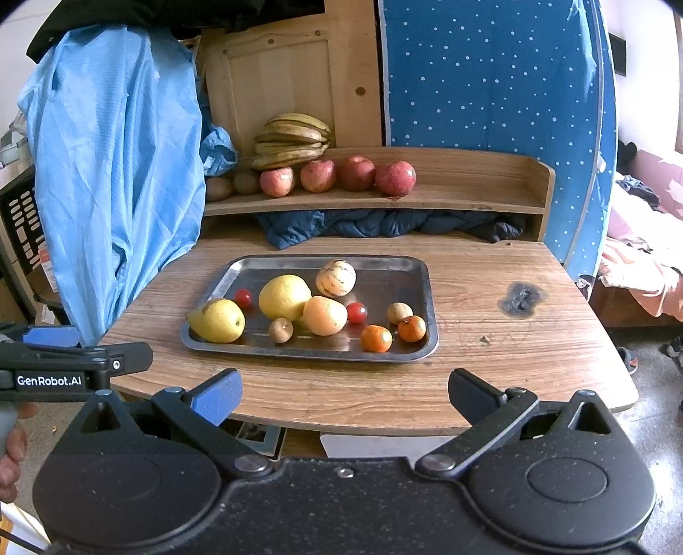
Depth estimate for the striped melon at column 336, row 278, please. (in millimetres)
It's about 389 mm away.
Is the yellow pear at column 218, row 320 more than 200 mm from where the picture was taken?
Yes.
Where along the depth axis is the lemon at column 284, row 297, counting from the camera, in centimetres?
Approximately 35.3 cm.
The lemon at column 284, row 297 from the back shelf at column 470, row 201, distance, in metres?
Roughly 0.353 m.
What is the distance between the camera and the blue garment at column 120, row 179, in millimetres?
376 mm.
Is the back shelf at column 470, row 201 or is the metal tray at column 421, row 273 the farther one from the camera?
The farther one is the back shelf.
